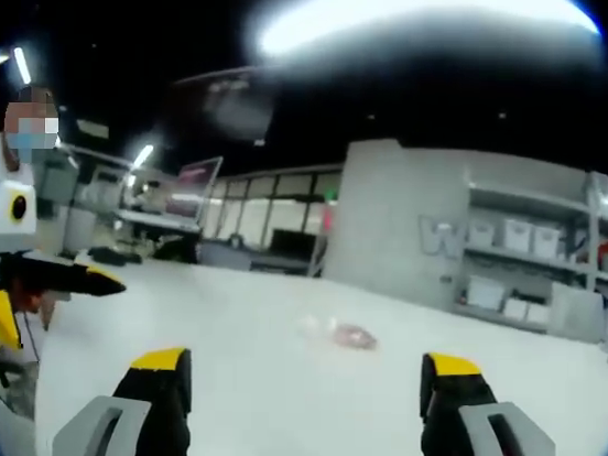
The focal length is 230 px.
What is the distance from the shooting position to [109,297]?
261mm

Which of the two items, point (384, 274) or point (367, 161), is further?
point (367, 161)

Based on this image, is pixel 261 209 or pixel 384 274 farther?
pixel 261 209

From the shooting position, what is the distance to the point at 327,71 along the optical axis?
229.0 cm

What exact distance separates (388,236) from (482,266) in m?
1.177

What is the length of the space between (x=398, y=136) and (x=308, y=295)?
2920 millimetres

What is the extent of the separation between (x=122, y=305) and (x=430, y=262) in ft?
8.513

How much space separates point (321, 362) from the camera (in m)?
0.278

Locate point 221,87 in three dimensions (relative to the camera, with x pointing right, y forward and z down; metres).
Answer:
(-0.314, 0.756, -0.557)

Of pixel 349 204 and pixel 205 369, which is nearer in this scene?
pixel 205 369

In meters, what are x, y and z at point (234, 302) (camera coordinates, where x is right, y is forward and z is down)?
(-0.152, 0.474, 0.160)

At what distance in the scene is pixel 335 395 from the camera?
19.9cm

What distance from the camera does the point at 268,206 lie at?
4.609 metres

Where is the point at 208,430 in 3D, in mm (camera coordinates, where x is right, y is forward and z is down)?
(-69, 111, 145)

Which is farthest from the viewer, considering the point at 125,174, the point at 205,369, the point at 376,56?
the point at 125,174

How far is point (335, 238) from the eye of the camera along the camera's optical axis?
3.097 meters

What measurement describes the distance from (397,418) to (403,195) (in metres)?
2.801

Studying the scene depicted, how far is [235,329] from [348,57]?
8.814ft

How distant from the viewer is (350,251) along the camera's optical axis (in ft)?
9.520

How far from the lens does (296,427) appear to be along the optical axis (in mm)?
139

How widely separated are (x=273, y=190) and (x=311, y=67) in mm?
2706

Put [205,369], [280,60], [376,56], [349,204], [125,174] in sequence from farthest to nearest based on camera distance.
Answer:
[125,174]
[349,204]
[280,60]
[376,56]
[205,369]

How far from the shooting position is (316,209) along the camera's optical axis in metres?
3.904
